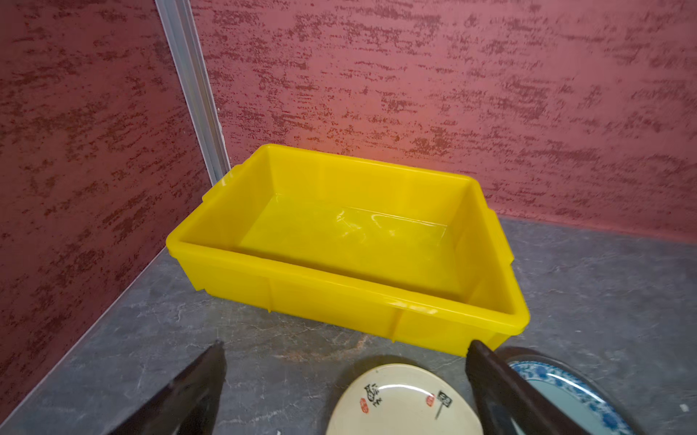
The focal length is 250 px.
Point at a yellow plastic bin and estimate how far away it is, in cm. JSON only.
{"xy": [369, 247], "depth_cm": 39.3}
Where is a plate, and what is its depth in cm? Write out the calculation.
Position in the image: (398, 399)
Opposite edges: (339, 399), (464, 399)
Span in pixels = 464 - 339 = 125 px
Actual span: about 12.2 cm
Depth = focal length * actual span / span in pixels = 250 * 12.2 / 125 = 24.4 cm
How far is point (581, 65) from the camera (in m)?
0.35
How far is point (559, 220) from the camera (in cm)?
50.9
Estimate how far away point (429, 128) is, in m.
0.43
